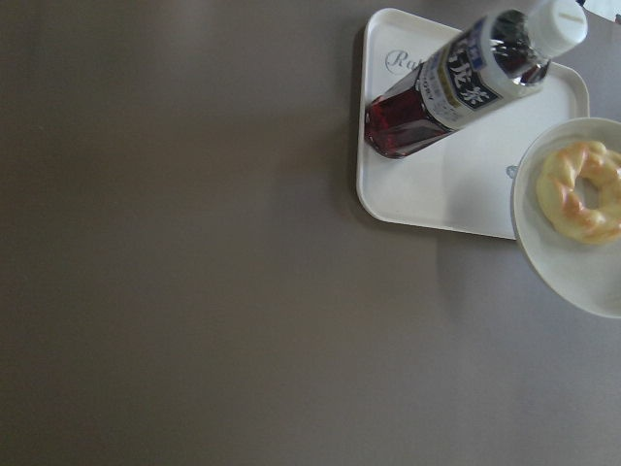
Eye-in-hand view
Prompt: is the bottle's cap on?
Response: Yes, it's on.

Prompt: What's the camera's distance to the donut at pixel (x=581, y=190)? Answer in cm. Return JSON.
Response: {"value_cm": 43.5}

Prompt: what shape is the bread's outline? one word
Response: Ring

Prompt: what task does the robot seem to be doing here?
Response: It looks like it's arranging a drink and some food on or around a tray.

